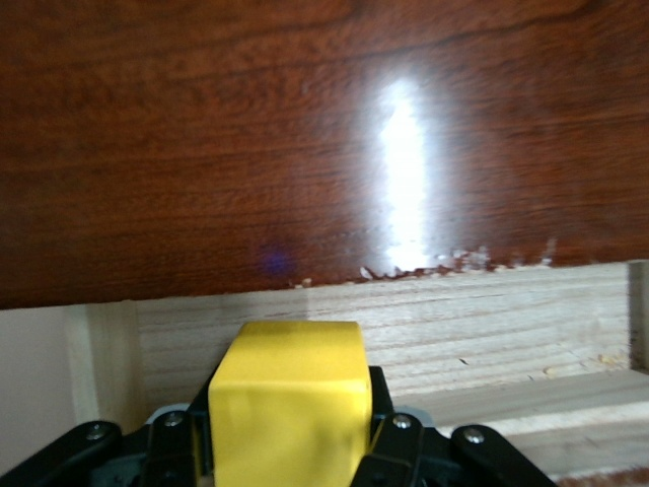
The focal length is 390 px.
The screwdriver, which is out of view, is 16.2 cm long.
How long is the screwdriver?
The screwdriver is 16.2 cm long.
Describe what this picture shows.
A yellow block-shaped piece between black gripper parts is in front of a pale wooden compartment, below a glossy reddish-brown wooden panel with a chipped edge.
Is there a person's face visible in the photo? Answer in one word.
No
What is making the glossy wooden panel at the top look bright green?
The panel isn't green; it is reddish-brown with a dark wood grain.
The point at (290, 402) — depth?
around 117 millimeters
